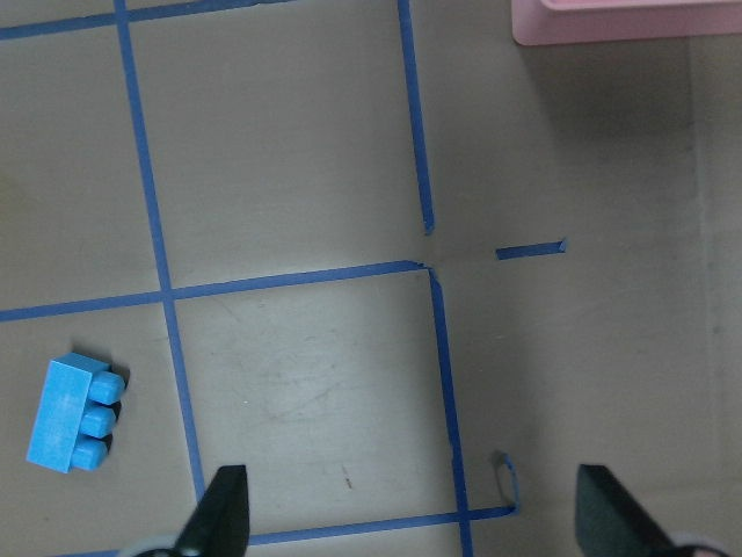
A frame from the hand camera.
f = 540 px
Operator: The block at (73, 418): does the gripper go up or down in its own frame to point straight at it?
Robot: down
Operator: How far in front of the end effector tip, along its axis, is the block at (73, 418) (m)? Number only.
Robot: 0.296
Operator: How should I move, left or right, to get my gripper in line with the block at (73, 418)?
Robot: left
